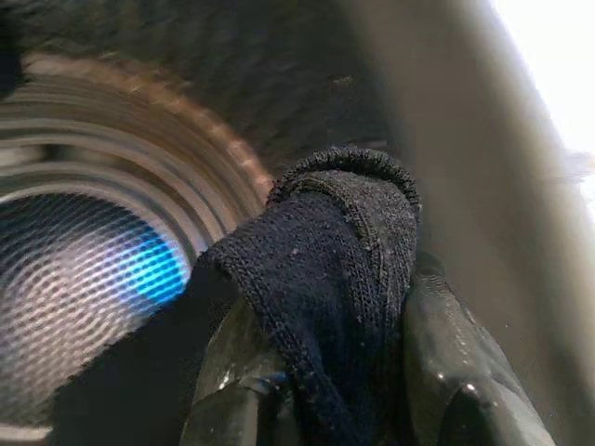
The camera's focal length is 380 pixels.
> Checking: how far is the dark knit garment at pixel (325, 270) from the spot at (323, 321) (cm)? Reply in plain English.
In the real scene, the dark knit garment at pixel (325, 270) and the spot at (323, 321) are separated by 0.8 centimetres, point to point.
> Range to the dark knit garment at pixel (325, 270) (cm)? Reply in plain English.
In this image, the depth of the dark knit garment at pixel (325, 270) is roughly 6.3 centimetres.
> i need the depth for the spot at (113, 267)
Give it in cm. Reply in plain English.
From where the picture was taken, the spot at (113, 267) is about 52.9 centimetres away.
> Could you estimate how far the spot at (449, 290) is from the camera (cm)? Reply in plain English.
The camera sees the spot at (449, 290) at a depth of 6.8 centimetres.
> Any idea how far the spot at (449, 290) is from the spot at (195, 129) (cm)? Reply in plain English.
The straight-line distance between the spot at (449, 290) and the spot at (195, 129) is 48.8 centimetres.
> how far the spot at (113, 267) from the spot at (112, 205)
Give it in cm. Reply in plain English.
A string stretched from the spot at (113, 267) to the spot at (112, 205) would measure 8.8 centimetres.
